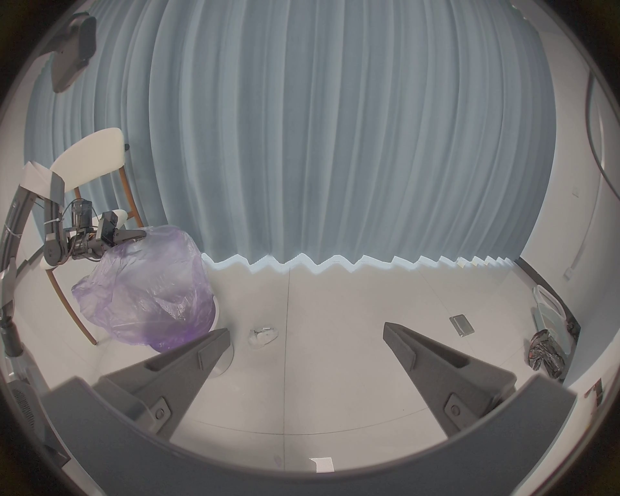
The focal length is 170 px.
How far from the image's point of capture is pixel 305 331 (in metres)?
0.565

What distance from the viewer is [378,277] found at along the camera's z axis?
0.805 metres

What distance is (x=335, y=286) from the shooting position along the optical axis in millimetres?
749

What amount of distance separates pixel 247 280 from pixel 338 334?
481mm

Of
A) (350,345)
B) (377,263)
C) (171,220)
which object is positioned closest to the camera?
(350,345)

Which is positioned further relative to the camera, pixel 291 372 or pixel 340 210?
pixel 340 210

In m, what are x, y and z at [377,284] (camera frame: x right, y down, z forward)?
(0.326, 0.173, 0.759)

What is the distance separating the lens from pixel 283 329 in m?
0.566

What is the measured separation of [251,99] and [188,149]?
0.349 m

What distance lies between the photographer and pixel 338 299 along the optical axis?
0.691m

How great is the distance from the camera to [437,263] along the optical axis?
0.903 metres

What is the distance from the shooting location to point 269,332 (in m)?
0.521

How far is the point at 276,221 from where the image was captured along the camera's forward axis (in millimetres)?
758

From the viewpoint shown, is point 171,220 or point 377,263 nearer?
point 171,220

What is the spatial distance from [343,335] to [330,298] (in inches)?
6.83

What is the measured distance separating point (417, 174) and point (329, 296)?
67.0 centimetres

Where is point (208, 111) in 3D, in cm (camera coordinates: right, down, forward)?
(-41.3, -55.7, 49.9)

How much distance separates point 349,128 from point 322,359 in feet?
2.712

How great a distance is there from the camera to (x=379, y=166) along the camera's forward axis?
2.060ft

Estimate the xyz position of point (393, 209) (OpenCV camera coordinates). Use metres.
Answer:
(0.405, -0.188, 0.751)

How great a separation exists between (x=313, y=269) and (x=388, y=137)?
68.8 cm

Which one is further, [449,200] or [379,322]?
[449,200]

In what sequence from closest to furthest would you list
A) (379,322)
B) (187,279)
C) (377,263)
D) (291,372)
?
(187,279) < (291,372) < (379,322) < (377,263)
